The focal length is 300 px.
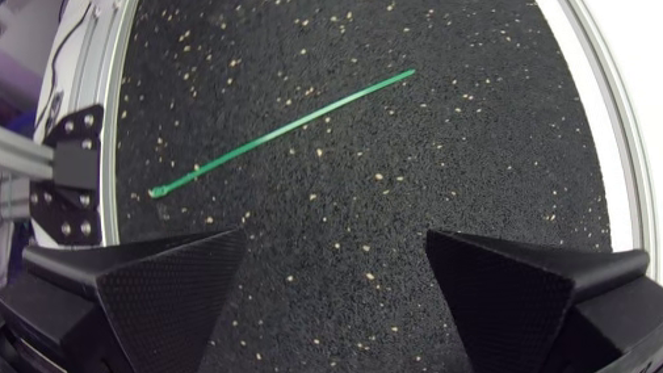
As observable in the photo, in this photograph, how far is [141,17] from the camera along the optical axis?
0.301 m

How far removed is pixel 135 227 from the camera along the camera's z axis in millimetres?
267

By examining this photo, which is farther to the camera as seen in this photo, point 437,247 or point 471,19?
point 471,19

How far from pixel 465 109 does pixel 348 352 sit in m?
0.268

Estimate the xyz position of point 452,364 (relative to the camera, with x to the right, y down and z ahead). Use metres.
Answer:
(0.119, 0.184, 0.247)

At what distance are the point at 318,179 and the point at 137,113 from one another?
22.4cm

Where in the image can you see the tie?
(284, 131)

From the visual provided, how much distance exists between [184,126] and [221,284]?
0.243 meters

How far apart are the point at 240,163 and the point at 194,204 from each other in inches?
2.44

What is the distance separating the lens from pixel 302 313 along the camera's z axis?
25.7cm

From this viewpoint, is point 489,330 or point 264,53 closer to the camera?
point 489,330

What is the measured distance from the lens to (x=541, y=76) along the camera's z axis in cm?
28.6

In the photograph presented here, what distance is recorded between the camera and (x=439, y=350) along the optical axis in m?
0.250

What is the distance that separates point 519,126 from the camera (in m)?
0.278

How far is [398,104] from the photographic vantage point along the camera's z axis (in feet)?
0.923

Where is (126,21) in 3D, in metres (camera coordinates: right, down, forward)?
(-0.282, -0.214, 0.287)

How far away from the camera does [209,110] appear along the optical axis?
0.282 metres

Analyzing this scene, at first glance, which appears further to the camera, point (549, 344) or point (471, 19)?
point (471, 19)
